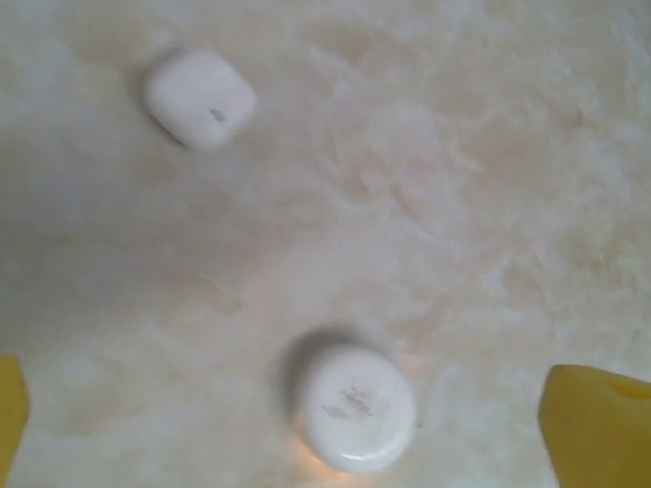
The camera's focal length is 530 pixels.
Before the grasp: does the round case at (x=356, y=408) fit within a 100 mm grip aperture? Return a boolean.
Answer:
True
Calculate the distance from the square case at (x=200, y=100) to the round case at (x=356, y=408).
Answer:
Approx. 149 mm
